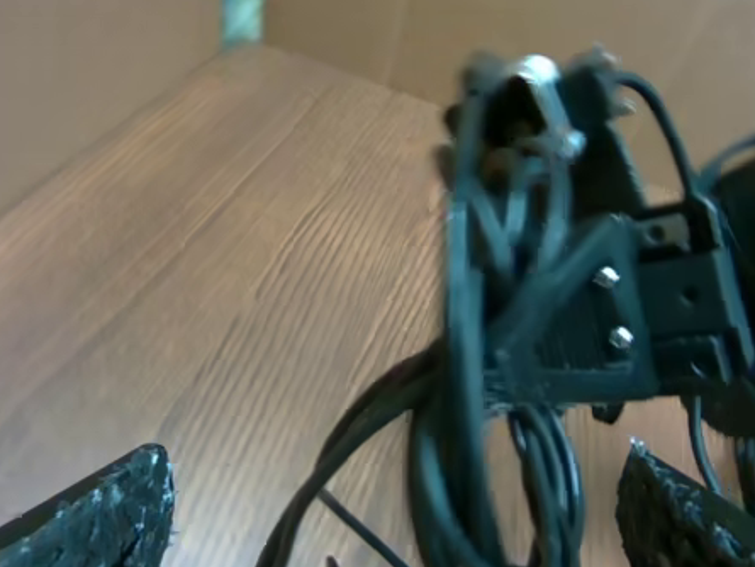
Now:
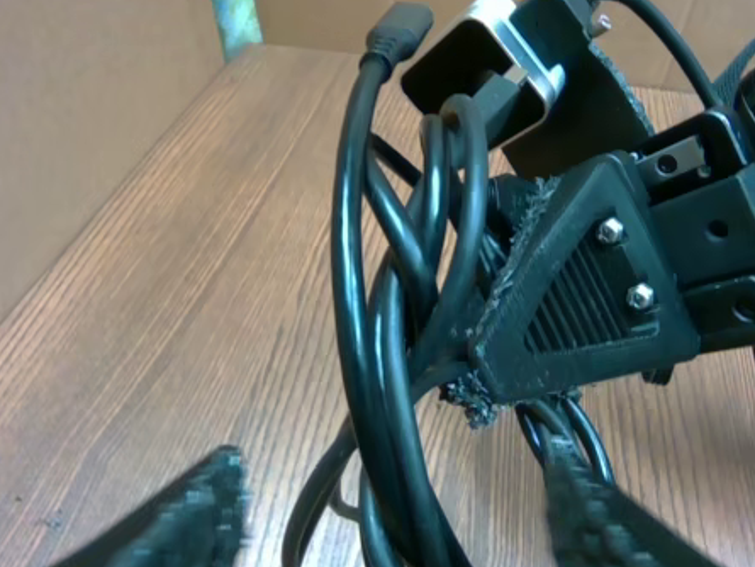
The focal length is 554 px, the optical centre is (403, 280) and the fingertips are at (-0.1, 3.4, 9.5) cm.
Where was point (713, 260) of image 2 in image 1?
[682, 319]
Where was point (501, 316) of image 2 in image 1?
[519, 328]
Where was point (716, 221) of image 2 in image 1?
[690, 287]
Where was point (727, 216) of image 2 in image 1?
[699, 285]
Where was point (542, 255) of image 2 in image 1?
[555, 286]
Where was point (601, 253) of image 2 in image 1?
[594, 295]
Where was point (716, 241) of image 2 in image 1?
[687, 304]
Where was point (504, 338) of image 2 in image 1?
[521, 347]
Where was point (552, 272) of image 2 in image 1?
[559, 302]
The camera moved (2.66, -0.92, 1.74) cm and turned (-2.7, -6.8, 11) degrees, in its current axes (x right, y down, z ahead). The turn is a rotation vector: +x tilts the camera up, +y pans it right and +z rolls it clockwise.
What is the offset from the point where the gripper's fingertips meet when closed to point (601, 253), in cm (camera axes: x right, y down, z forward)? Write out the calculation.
In image 1: (594, 295)
Lens distortion: small
With the camera's turn undone = (594, 295) rotated by (2.7, 6.8, -11) degrees = (668, 224)
Parallax in x = 668 - 601 = 67 px
Pixels from centre = 668 - 403 = 265 px
Depth = (focal length * move right - pixels from centre * move ahead) / parallax = (554 * 2.66 - 265 * 1.74) / 67 = (1473.64 - 461.1) / 67 = 1012.54 / 67 = 15.1 cm
Right of the camera = (x - centre x) * depth / focal length = (601 - 403) * 15.1 / 554 = 5.4 cm
Down from the camera = (y - centre y) * depth / focal length = (253 - 280) * 15.1 / 554 = -0.7 cm
From the fingertips = (right, down, depth) - fingertips = (5.4, -0.7, 15.1) - (-0.1, 3.4, 9.5) = (5.5, -4.1, 5.6) cm
If I closed now, would that point be between the fingertips? no
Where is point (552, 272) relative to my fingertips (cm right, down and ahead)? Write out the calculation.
In image 1: (559, 302)
Lens distortion: small
With the camera's turn undone = (559, 302) rotated by (2.7, 6.8, -11) degrees = (631, 238)
Parallax in x = 631 - 552 = 79 px
Pixels from centre = 631 - 403 = 228 px
Depth = (focal length * move right - pixels from centre * move ahead) / parallax = (554 * 2.66 - 228 * 1.74) / 79 = (1473.64 - 396.72) / 79 = 1076.92 / 79 = 13.6 cm
Right of the camera = (x - centre x) * depth / focal length = (552 - 403) * 13.6 / 554 = 3.7 cm
Down from the camera = (y - centre y) * depth / focal length = (272 - 280) * 13.6 / 554 = -0.2 cm
From the fingertips = (right, down, depth) - fingertips = (3.7, -0.2, 13.6) - (-0.1, 3.4, 9.5) = (3.8, -3.6, 4.1) cm
If I closed now, would that point be between the fingertips? no
